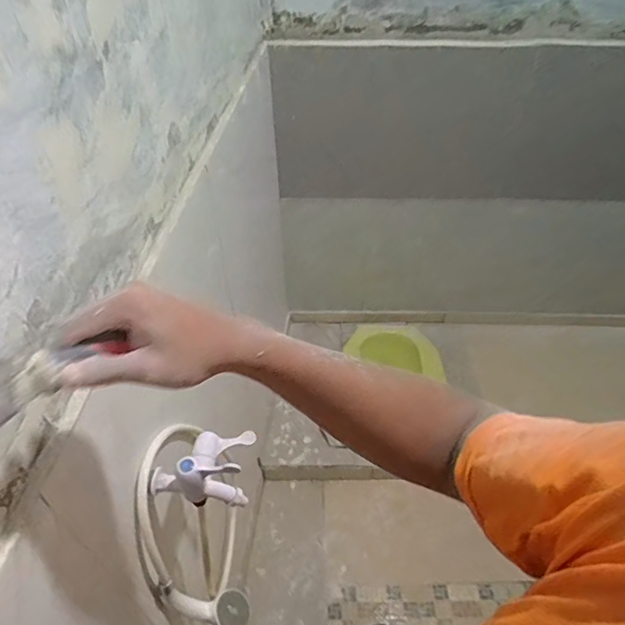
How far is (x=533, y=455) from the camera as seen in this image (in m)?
0.343

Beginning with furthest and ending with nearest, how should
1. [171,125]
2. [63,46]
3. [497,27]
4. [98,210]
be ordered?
[497,27] > [171,125] > [98,210] > [63,46]

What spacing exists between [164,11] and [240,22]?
0.457 metres

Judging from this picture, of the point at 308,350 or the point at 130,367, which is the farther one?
the point at 308,350

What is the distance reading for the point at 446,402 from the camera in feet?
1.497

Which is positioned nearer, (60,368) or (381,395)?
(60,368)

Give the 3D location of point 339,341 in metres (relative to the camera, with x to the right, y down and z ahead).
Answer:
(0.104, 0.114, 2.004)

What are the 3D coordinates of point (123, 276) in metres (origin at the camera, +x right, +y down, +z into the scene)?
(-0.235, -0.045, 0.641)

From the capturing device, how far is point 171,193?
2.561 feet

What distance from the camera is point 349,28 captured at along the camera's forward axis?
1332mm

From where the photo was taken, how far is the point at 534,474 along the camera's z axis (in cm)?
32.3

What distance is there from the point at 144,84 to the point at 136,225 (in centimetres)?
18.4

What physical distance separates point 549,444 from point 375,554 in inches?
58.24

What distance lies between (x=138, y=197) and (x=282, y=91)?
88.8 cm

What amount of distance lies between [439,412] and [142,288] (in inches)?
10.69

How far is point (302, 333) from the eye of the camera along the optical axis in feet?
6.277

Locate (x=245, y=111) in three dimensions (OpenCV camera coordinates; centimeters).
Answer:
(-17.7, -53.0, 135.6)

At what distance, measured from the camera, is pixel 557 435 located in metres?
0.346

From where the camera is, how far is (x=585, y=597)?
0.813 feet

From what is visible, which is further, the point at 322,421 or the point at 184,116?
the point at 184,116

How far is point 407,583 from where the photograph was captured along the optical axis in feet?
5.392

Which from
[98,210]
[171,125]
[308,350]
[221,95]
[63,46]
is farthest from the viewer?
[221,95]

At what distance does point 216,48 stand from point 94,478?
0.778 m
